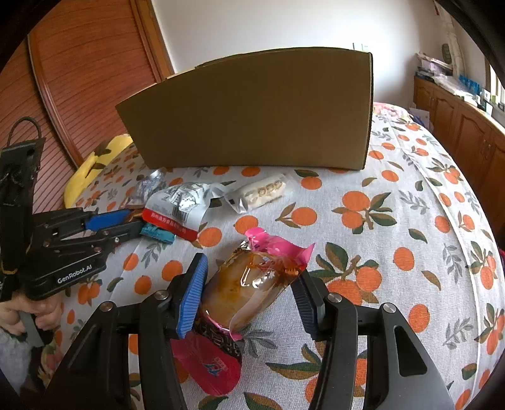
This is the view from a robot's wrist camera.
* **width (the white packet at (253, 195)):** 22 mm
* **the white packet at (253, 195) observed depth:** 168 mm
